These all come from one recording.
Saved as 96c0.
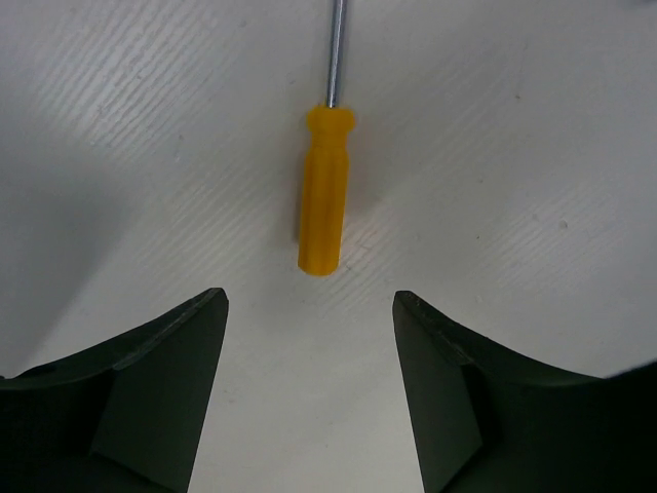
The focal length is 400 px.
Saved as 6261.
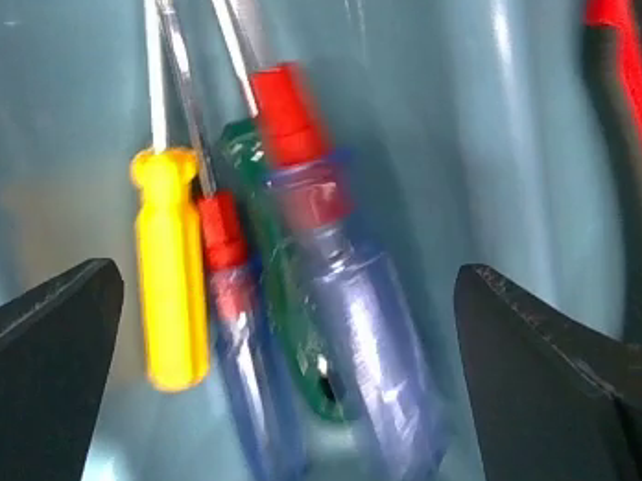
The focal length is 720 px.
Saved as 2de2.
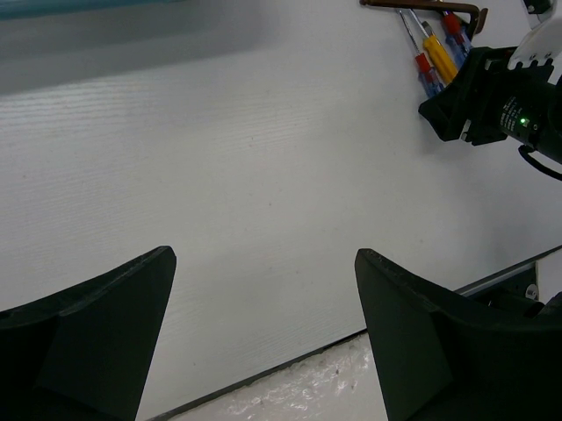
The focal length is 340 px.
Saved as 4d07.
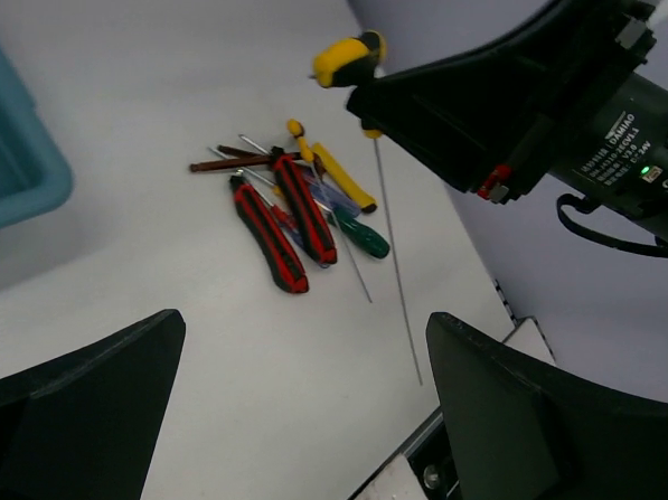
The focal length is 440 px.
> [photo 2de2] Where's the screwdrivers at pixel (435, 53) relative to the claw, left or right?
Right
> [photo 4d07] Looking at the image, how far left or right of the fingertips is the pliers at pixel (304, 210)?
16 mm left
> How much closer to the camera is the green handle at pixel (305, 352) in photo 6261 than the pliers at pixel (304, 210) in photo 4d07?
316 mm
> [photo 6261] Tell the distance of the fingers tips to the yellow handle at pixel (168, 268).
62 mm
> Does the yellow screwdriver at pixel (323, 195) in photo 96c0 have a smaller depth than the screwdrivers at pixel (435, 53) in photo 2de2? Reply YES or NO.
YES
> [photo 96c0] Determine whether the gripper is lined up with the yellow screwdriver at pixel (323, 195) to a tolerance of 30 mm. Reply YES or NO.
YES
